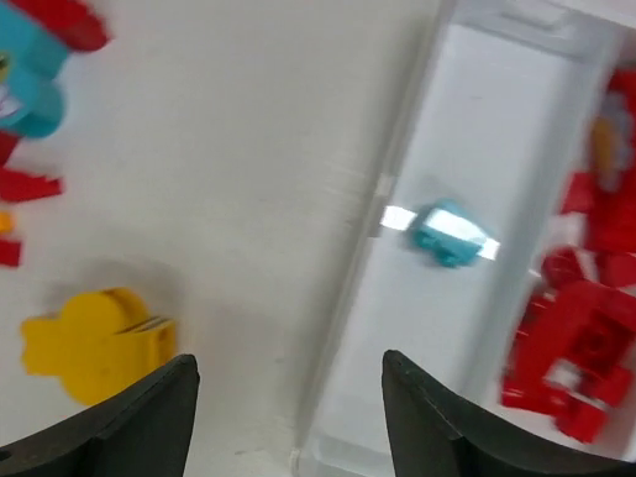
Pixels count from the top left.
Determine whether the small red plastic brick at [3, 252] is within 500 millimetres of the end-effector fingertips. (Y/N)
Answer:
Y
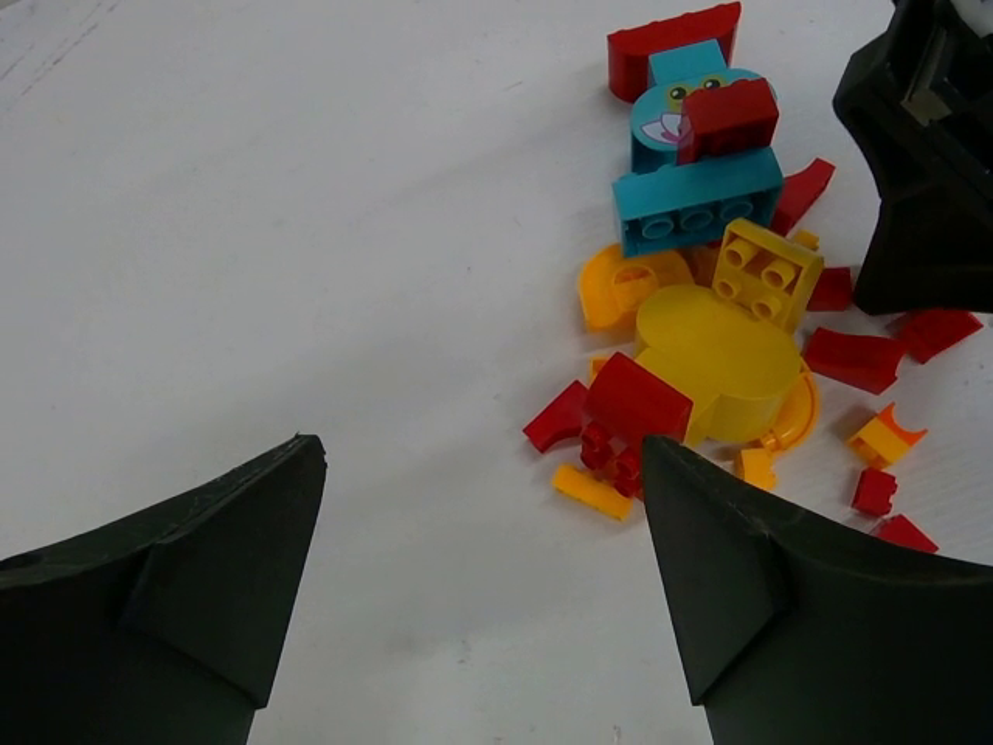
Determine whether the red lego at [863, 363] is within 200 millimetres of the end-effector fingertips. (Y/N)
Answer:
Y
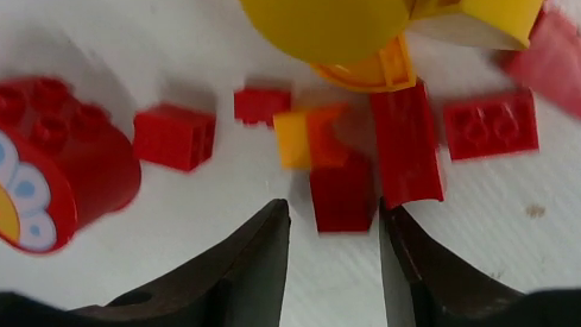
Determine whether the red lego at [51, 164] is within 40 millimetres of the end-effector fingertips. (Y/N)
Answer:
N
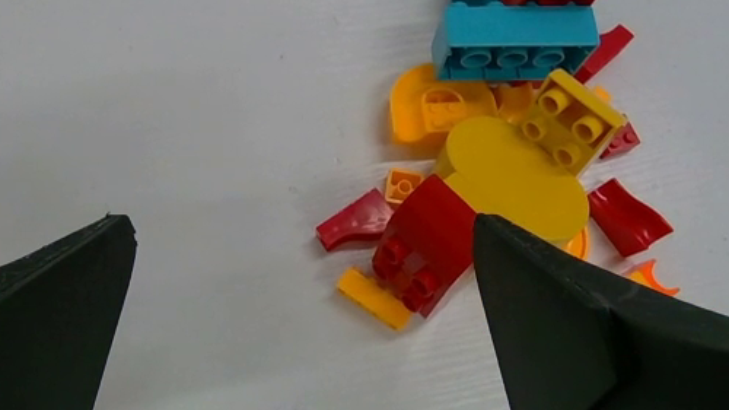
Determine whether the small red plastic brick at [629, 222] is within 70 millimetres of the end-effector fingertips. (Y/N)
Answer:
N
